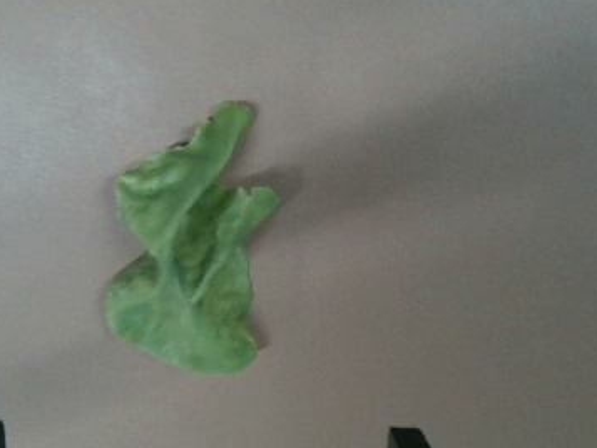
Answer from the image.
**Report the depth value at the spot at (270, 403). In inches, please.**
13 inches.

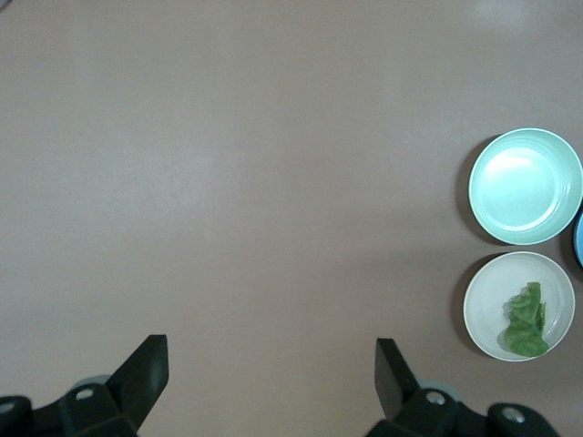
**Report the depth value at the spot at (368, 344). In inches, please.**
25 inches.

